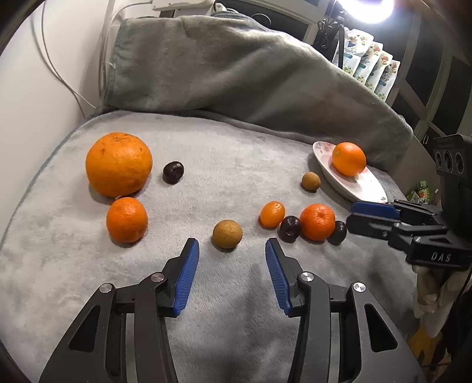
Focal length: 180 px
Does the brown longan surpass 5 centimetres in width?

No

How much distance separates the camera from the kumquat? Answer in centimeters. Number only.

17.4

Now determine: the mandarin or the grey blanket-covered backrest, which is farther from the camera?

grey blanket-covered backrest

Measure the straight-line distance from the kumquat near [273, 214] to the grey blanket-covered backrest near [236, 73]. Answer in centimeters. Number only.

24.2

